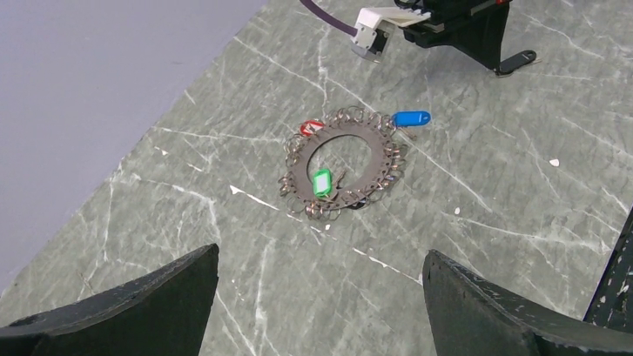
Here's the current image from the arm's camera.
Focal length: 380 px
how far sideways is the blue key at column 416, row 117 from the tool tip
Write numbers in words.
right: ten centimetres
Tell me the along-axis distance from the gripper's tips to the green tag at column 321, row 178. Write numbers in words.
twenty-four centimetres
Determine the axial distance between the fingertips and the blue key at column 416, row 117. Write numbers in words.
thirty centimetres
